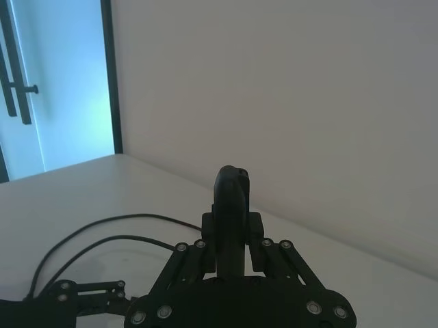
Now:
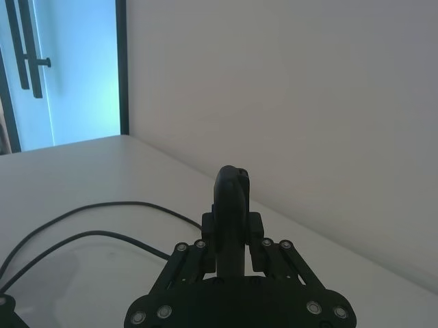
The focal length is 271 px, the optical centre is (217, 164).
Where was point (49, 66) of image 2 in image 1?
[37, 93]
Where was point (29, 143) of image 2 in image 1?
[18, 172]
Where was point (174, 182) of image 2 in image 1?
[172, 193]
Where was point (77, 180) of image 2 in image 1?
[84, 199]
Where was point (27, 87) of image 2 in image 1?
[15, 114]
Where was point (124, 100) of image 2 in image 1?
[116, 122]
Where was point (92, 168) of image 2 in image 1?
[95, 187]
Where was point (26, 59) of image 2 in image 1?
[13, 87]
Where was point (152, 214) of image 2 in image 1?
[157, 223]
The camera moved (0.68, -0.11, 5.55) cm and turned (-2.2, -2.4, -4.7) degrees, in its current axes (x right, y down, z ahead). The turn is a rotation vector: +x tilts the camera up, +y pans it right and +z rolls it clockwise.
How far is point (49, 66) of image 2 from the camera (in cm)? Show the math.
In image 1: (37, 93)
Lens distortion: small
With the camera's turn undone = (37, 93) rotated by (2.2, 2.4, 4.7) degrees = (58, 70)
Parallax in x = 58 - 49 = 9 px, too small to triangulate
Depth ≈ 132.0 cm
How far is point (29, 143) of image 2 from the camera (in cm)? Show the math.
In image 1: (18, 172)
Lens distortion: small
With the camera's turn undone = (18, 172) rotated by (2.2, 2.4, 4.7) degrees = (35, 146)
Parallax in x = 35 - 29 = 6 px, too small to triangulate
Depth ≈ 179.4 cm
